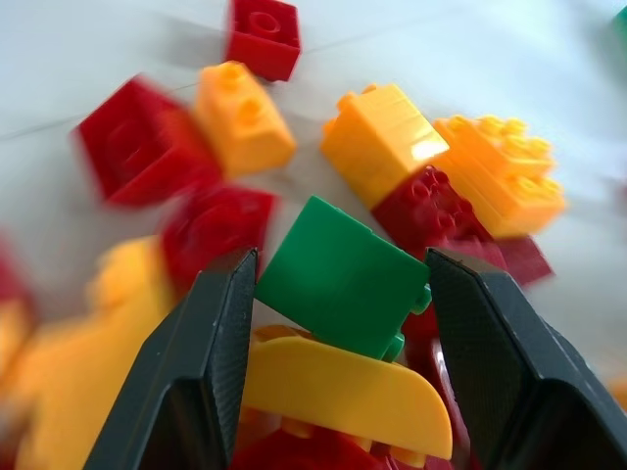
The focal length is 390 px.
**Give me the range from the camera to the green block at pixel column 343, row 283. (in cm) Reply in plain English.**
The camera sees the green block at pixel column 343, row 283 at a depth of 10.0 centimeters.

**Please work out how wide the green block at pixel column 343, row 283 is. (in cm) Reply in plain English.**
The true width of the green block at pixel column 343, row 283 is 3.7 centimeters.

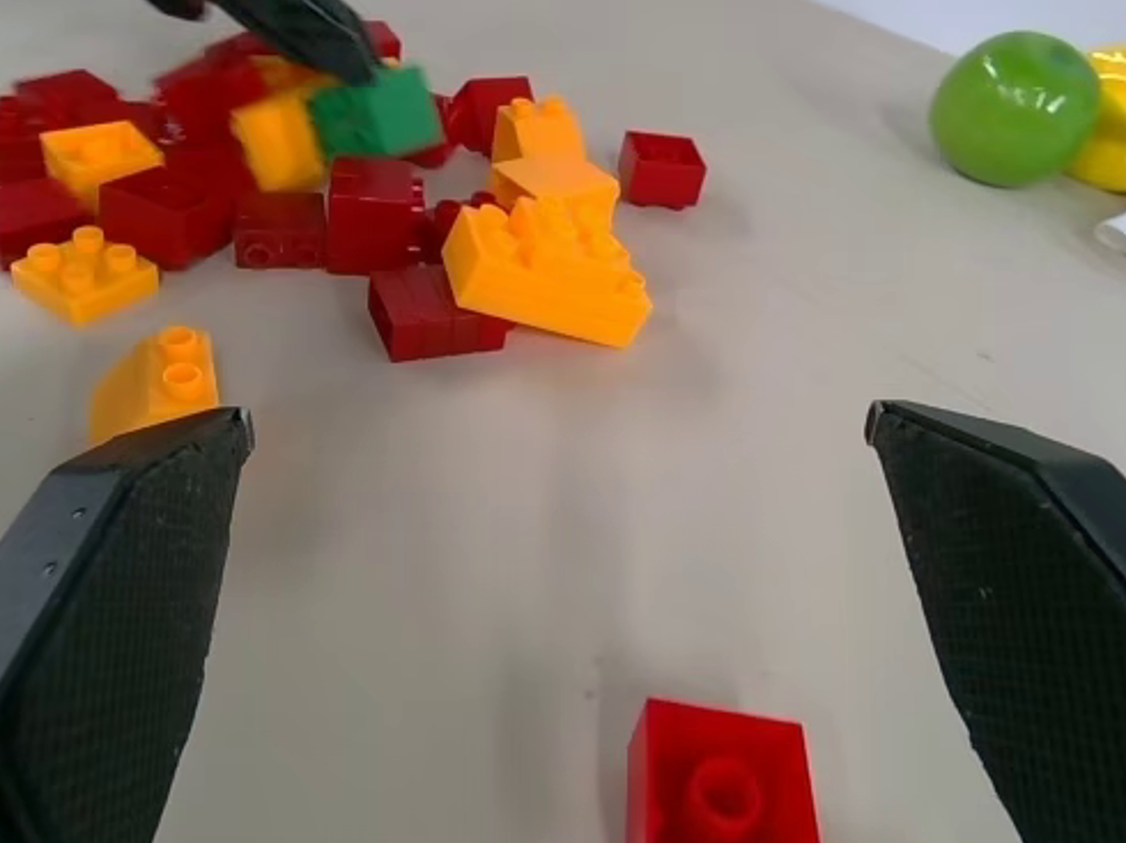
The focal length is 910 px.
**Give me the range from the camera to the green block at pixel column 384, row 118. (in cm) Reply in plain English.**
The camera sees the green block at pixel column 384, row 118 at a depth of 31.3 centimeters.

